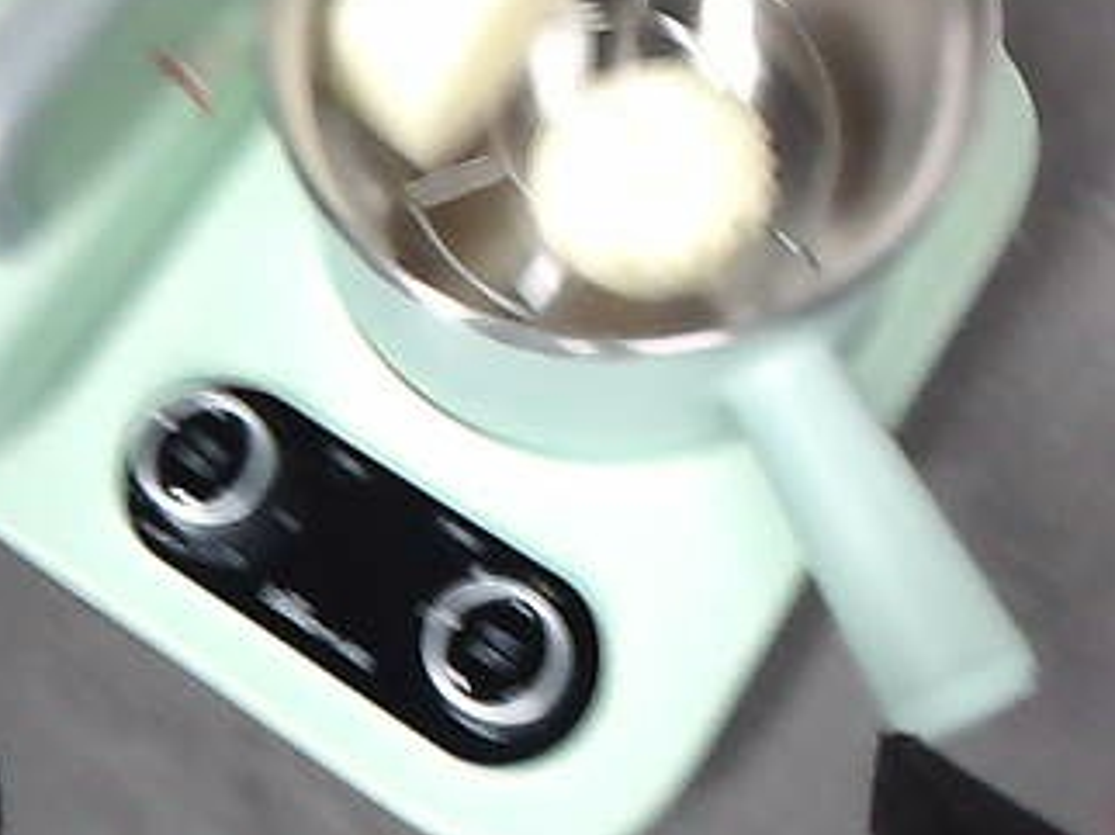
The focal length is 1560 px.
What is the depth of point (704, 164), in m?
0.340
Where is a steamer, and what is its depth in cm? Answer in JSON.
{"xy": [631, 25], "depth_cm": 38.2}
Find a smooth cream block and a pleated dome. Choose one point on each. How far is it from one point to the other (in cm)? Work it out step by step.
Smooth cream block: pixel (444, 12), depth ≈ 34.9 cm
Pleated dome: pixel (652, 178), depth ≈ 34.1 cm
Difference across the image ≈ 5.9 cm
Depth difference = 34.9 - 34.1 = 0.8 cm
Straight-line distance = √(difference across the image² + depth difference²) = √(5.9² + 0.8²) = 6.0 cm
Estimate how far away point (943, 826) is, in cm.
10.6
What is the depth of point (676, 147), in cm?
34.2
